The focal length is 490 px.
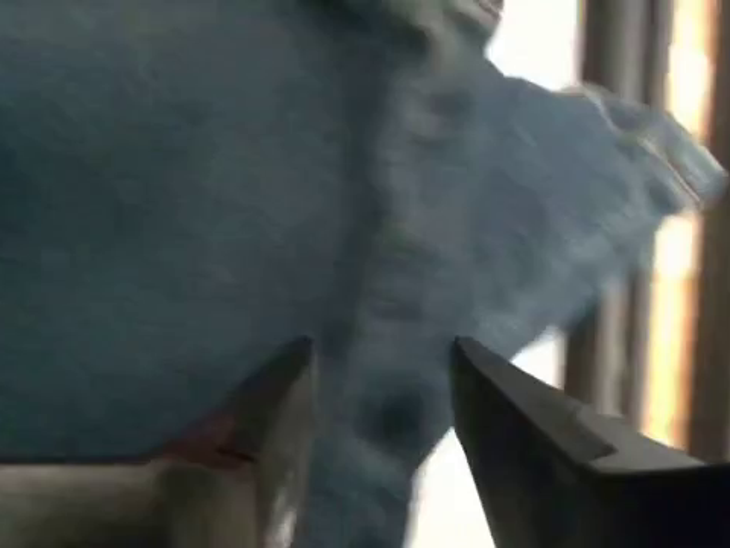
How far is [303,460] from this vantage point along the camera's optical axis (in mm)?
87

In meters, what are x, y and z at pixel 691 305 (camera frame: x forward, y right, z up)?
(0.181, 0.116, -0.011)

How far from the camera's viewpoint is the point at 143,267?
0.138 m

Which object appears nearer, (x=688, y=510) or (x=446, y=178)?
(x=688, y=510)

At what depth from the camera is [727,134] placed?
0.181 meters

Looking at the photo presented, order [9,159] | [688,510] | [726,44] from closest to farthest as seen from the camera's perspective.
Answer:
[688,510]
[9,159]
[726,44]

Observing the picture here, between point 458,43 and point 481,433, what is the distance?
0.127 meters

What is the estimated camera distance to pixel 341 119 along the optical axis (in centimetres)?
15.2

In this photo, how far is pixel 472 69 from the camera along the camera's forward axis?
0.163 metres

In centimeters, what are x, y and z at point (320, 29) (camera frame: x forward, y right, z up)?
(14.6, -1.4, 7.3)

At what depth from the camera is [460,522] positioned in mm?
167

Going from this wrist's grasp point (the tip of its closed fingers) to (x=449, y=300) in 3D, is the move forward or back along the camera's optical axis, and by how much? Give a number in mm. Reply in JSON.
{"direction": "forward", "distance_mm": 51}

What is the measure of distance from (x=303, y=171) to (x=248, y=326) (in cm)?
5.0

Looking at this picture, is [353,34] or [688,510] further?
[353,34]

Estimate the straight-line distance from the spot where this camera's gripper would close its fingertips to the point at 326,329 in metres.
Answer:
0.044

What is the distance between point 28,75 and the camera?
0.129 meters

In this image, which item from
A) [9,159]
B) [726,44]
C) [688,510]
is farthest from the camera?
[726,44]

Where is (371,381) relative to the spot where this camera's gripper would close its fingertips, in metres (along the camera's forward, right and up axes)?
(0.042, -0.002, -0.014)

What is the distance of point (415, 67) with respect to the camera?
157 mm

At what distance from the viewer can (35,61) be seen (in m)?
0.130

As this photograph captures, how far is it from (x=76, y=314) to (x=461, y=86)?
0.450 feet

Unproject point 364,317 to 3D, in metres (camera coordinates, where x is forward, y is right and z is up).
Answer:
(0.153, 0.000, -0.013)

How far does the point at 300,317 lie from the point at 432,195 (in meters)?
0.057

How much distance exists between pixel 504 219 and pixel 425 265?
33mm

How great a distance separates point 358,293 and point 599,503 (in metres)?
0.104

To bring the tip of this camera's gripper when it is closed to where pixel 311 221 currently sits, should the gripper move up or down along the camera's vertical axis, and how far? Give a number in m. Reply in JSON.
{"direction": "up", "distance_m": 0.035}
